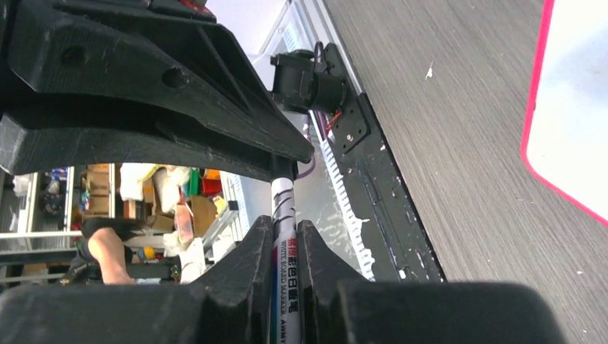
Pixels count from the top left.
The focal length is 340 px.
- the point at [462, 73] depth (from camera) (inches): 15.8
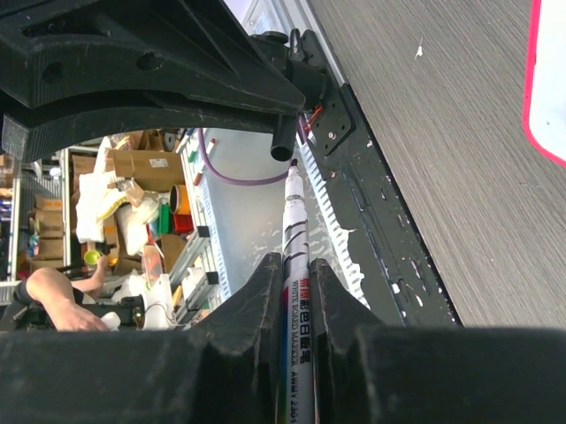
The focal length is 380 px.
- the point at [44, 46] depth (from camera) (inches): 4.2
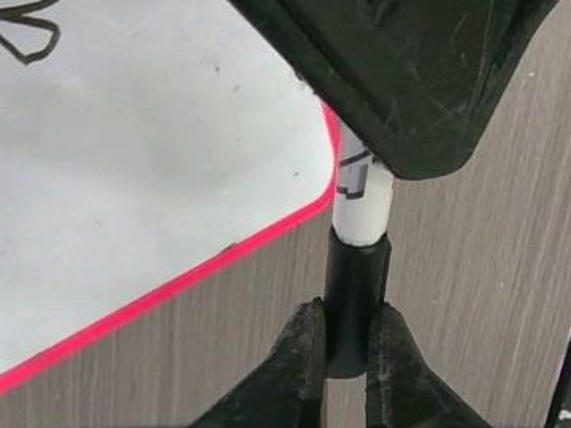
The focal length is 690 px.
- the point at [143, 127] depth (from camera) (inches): 10.4
